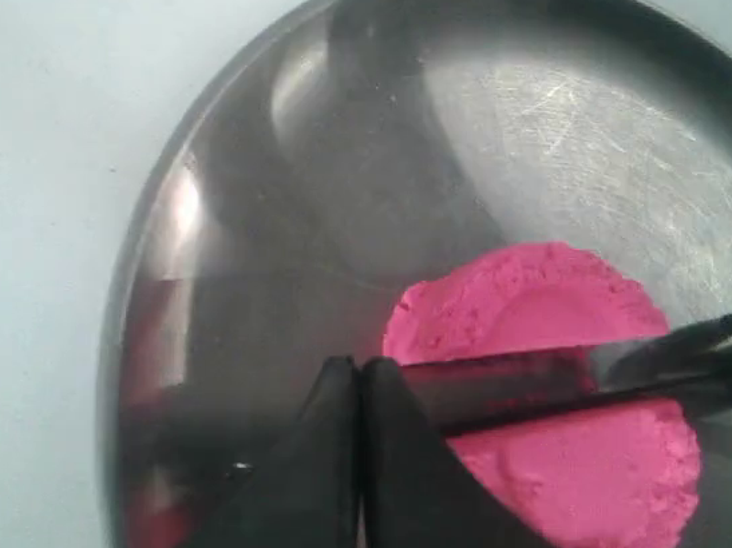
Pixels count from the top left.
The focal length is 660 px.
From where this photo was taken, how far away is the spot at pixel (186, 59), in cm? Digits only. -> 17.4
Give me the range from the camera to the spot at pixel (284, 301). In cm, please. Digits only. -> 16.0
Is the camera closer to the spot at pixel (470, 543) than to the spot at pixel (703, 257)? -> yes
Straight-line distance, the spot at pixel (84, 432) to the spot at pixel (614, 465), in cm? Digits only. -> 11.3
